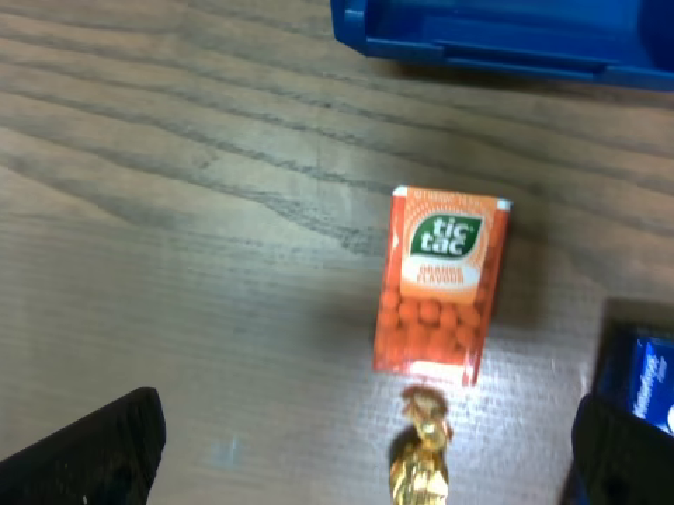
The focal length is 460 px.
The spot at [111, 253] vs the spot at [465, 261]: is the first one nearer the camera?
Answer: nope
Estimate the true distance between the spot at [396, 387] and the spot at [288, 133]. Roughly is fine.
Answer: 102 mm
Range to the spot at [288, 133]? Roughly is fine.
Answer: 166 mm
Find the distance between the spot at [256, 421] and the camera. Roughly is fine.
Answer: 179 mm
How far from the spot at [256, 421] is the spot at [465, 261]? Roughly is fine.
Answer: 102 mm
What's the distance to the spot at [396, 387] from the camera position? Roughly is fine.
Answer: 169 mm
